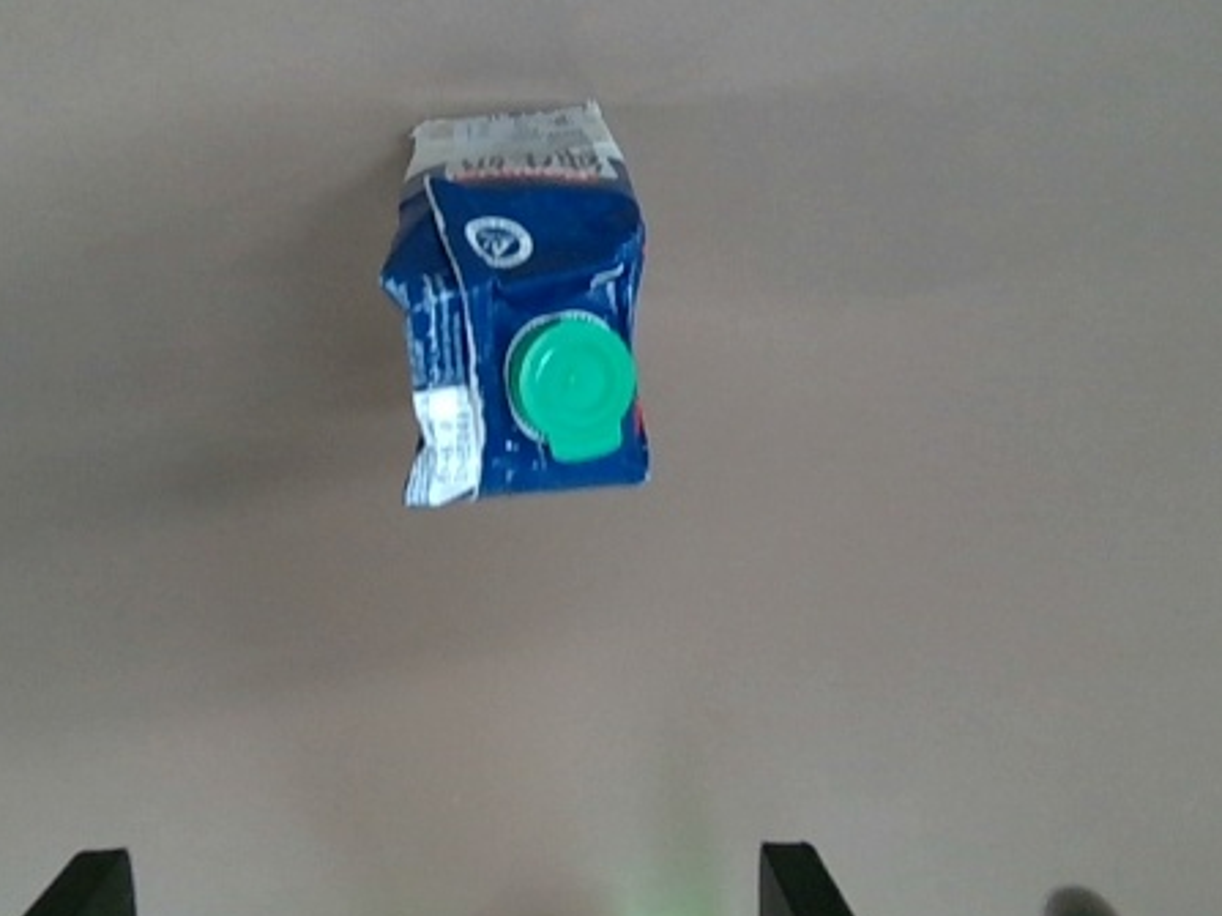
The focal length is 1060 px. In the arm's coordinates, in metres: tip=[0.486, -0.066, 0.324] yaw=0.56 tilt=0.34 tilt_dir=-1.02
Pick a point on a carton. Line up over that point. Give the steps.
Carton: pixel (528, 348)
Where the gripper would land: (471, 490)
Error right in the picture ≈ 0.016 m
Error up in the picture ≈ 0.038 m
Picture right, in the arm's axes = (cos(yaw), sin(yaw)) = (cos(0.56), sin(0.56)) = (0.847, 0.531)
Picture up, in the arm's axes = (-sin(yaw), cos(yaw)) = (-0.531, 0.847)
Move = error right × picture right + error up × picture up = 0.016 × (0.847, 0.531) + 0.038 × (-0.531, 0.847) = (-0.007, 0.041) m
Target = tip + move = (0.486, -0.066) + (-0.007, 0.041) = (0.479, -0.025) m
Distance to move = √((-0.007)² + 0.041²) = 0.042 m
Lined up before moving (within 0.02 m)? 0.042 ≥ 0.02, so no
